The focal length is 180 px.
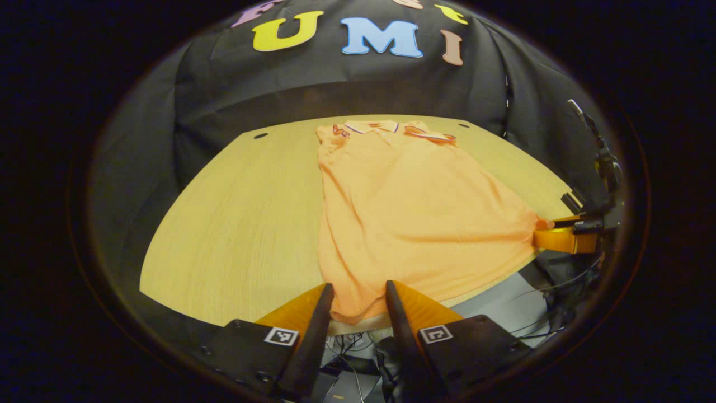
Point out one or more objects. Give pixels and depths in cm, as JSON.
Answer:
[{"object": "wooden table", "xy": [240, 224], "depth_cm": 22.5}, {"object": "orange polo shirt", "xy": [403, 212], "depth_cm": 22.8}]

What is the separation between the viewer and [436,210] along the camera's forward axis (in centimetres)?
22.6

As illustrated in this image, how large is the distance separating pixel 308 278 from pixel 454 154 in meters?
0.408

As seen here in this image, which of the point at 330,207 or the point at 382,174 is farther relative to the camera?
the point at 382,174

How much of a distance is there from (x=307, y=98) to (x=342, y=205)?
67.7 cm

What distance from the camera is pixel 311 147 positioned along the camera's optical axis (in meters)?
0.430

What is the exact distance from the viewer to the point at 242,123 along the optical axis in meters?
0.641

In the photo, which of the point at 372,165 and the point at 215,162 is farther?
the point at 215,162

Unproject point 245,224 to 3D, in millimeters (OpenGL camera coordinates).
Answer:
(-163, -32, -224)

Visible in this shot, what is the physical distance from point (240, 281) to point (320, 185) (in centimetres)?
20.7

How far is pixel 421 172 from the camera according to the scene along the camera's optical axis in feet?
0.995

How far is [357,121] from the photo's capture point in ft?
1.849

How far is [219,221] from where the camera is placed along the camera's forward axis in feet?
0.751

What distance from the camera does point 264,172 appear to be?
34.2 centimetres

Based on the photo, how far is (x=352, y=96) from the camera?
647 mm

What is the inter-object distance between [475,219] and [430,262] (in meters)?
0.103

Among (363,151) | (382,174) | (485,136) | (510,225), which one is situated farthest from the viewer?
(485,136)

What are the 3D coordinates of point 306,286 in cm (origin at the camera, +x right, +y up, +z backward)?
(-5.1, -9.2, -15.7)
